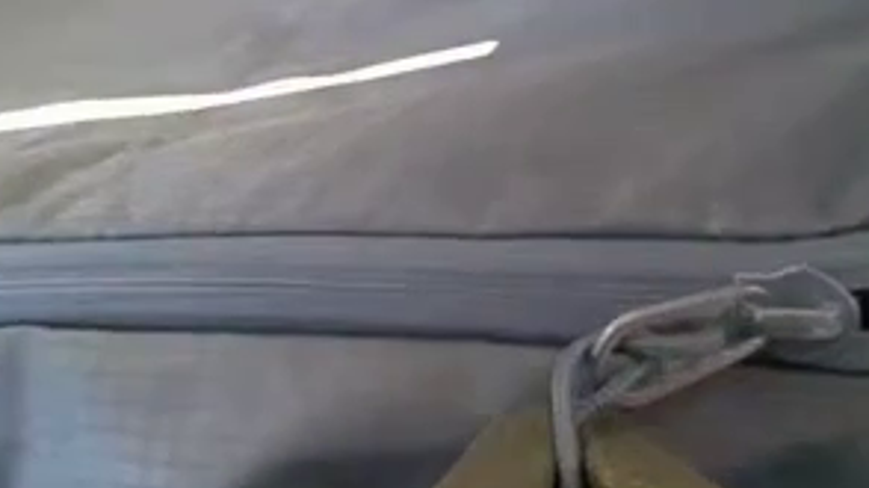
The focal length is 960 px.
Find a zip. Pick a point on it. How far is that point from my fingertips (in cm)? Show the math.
Where the fingertips would meet: pixel (565, 442), depth ≈ 10.9 cm
Zip: pixel (530, 294), depth ≈ 10.8 cm
Ahead = object depth - fingertip depth = 10.8 - 10.9 = -0.1 cm
Right of the fingertips ≈ -0.4 cm
Down from the fingertips ≈ -1.7 cm
Total distance = sqrt(ahead^2 + right^2 + down^2) = sqrt((-0.1)^2 + (-0.4)^2 + (-1.7)^2) = 1.7 cm
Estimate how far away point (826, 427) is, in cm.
10.2
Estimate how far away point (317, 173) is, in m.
0.126
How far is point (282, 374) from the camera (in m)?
0.112
